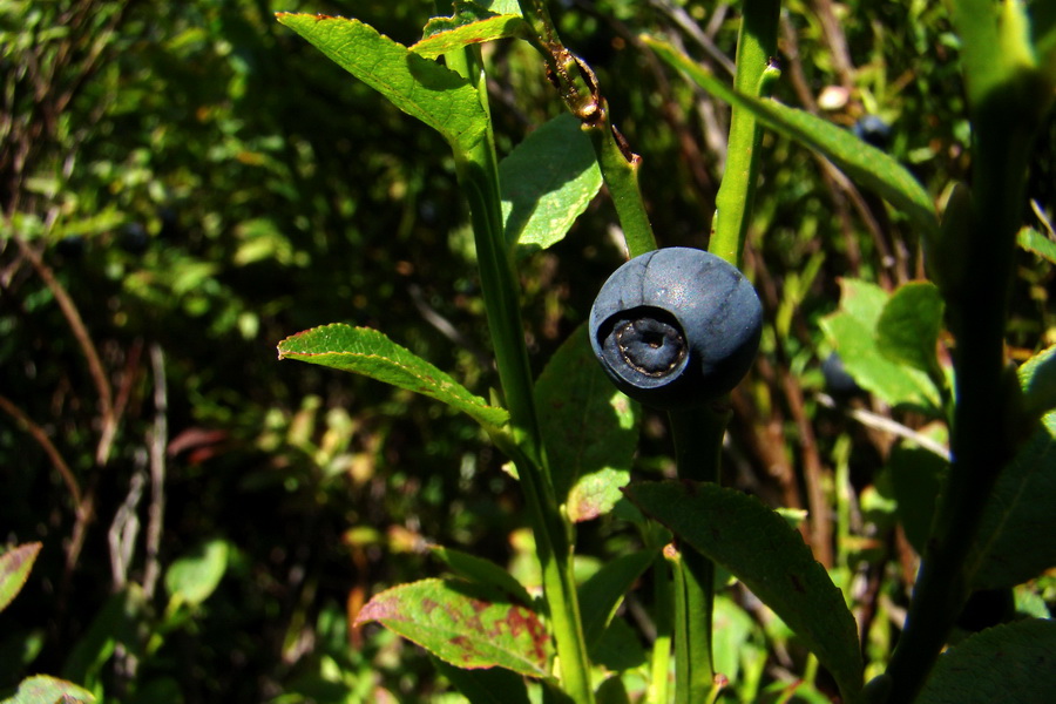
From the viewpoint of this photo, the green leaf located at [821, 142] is 49 mm away.
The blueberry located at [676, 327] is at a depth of 68 mm.
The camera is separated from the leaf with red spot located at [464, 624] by 73 mm.
